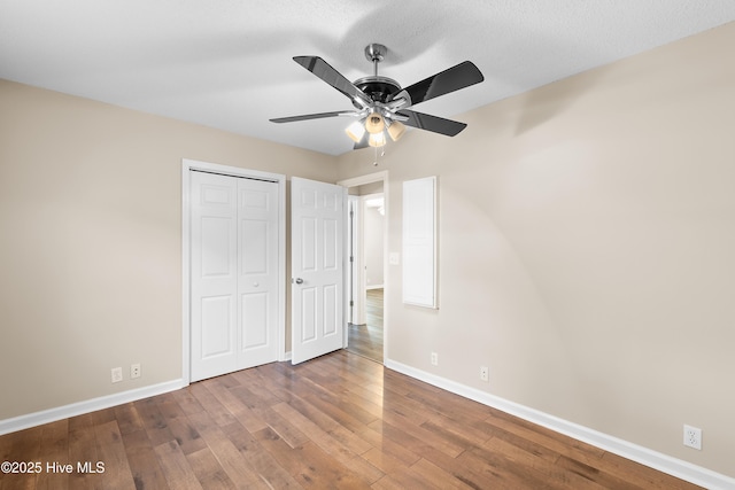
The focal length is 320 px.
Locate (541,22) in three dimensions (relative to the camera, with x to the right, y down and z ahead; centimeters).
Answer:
(94, -120, 170)

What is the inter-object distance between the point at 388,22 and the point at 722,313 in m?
2.41

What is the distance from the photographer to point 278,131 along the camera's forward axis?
333 centimetres

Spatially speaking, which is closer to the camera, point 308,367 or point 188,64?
point 188,64

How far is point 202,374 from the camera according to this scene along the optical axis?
10.4ft

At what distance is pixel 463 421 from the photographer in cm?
243

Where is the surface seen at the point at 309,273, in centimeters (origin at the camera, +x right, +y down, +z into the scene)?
(-69, 34, 374)

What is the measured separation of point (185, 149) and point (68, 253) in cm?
129

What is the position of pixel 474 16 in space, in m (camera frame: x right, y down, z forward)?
(0.56, -1.20, 1.66)

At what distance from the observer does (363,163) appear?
3.91 metres

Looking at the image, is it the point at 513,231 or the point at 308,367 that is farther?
the point at 308,367

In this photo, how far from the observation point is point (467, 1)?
1.56 metres

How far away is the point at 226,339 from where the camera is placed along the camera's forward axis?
11.0 feet

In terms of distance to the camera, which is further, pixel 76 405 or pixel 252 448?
pixel 76 405

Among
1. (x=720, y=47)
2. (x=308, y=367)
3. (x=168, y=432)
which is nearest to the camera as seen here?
(x=720, y=47)

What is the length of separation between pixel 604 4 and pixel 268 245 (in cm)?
332

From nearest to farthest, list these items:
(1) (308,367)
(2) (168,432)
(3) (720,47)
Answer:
(3) (720,47) < (2) (168,432) < (1) (308,367)

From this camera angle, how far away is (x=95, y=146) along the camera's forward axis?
262 centimetres

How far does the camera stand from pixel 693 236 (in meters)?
1.81

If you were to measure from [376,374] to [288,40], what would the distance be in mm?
2994

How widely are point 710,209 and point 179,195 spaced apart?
12.9 ft

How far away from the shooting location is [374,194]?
15.9 ft

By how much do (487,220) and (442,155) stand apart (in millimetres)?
792
